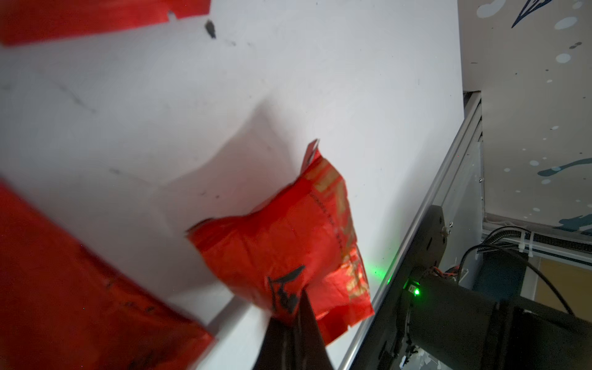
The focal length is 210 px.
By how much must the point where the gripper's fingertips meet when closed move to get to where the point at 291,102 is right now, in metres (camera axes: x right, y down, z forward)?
(-0.001, -0.087, 0.007)

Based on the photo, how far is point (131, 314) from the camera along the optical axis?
2.70 inches

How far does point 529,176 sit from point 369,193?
412 mm

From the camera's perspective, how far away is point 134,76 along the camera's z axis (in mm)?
64

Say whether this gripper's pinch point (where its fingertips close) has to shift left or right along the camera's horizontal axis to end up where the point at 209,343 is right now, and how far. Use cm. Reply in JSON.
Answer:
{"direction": "left", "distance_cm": 3.5}

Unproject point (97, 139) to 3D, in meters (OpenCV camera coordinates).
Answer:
(-0.057, -0.011, 0.060)

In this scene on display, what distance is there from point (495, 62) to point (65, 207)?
0.463 meters

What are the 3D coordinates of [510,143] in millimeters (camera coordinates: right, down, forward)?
(368, -60, 350)

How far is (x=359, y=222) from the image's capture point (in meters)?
0.153

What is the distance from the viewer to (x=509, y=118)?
1.080 feet

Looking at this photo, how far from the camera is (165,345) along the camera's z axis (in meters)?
0.075

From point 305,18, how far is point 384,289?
0.669 ft

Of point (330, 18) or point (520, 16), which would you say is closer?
point (330, 18)

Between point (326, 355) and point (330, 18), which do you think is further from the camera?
point (330, 18)

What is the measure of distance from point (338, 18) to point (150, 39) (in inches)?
3.81

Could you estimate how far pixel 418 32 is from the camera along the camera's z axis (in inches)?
7.01

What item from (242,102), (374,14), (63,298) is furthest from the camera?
(374,14)

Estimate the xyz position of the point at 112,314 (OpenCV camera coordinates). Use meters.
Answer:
(-0.057, 0.040, 0.066)

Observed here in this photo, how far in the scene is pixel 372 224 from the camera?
0.166 meters

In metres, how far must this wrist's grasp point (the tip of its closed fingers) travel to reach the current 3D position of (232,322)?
0.031

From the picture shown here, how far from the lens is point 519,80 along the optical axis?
29.5 cm

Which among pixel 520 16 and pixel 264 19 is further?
pixel 520 16

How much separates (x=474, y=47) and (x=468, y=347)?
36.0 centimetres

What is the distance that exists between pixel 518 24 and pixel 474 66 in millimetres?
58

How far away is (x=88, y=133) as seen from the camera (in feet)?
0.194

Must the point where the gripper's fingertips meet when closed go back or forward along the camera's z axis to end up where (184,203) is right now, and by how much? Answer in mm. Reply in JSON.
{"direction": "back", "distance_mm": 18}

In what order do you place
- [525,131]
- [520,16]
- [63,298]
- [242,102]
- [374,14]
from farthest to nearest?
[525,131] → [520,16] → [374,14] → [242,102] → [63,298]
